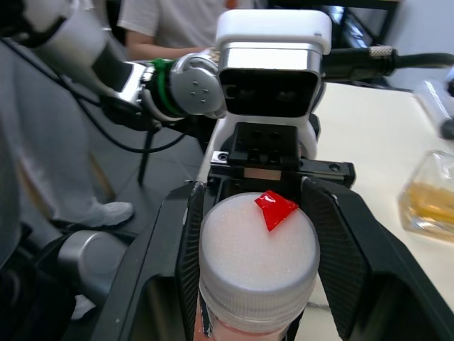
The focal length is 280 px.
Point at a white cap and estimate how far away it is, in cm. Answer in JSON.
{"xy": [259, 248], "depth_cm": 8.2}
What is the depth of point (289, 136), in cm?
14.0
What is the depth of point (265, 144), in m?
0.140
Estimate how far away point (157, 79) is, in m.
0.275
